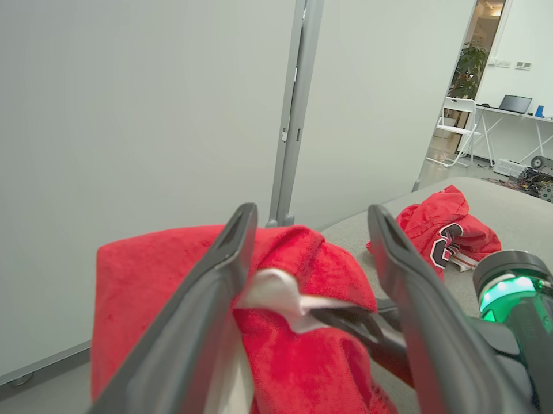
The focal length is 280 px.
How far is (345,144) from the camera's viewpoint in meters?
0.89

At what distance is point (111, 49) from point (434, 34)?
3.593 feet

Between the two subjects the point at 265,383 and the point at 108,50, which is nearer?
the point at 265,383

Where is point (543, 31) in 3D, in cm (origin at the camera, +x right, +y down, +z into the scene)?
(291.6, -193.5, 262.9)

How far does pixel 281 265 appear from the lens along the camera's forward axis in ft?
0.36

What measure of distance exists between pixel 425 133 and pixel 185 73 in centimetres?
116.9

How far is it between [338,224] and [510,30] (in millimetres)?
4102

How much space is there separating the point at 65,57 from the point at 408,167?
4.232 ft

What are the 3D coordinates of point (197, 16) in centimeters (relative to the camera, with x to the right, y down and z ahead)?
(-13.3, -32.1, 47.1)

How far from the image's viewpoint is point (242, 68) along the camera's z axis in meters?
0.56

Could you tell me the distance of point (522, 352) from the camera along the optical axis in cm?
10.7

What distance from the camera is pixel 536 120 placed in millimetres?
2848

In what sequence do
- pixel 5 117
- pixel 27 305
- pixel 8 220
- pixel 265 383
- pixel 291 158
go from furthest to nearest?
1. pixel 291 158
2. pixel 27 305
3. pixel 8 220
4. pixel 5 117
5. pixel 265 383

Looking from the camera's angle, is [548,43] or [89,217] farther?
[548,43]

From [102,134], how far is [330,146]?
1.932ft

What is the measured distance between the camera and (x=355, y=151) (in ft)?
3.11

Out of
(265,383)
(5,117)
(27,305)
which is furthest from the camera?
(27,305)

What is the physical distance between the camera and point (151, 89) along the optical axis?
0.48m

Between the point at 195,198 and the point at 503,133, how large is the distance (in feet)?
13.29

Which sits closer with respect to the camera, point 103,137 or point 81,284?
point 103,137

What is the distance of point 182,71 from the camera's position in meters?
0.50

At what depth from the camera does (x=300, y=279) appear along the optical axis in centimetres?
10.9

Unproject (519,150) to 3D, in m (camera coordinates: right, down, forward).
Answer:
(2.929, -0.684, 3.058)
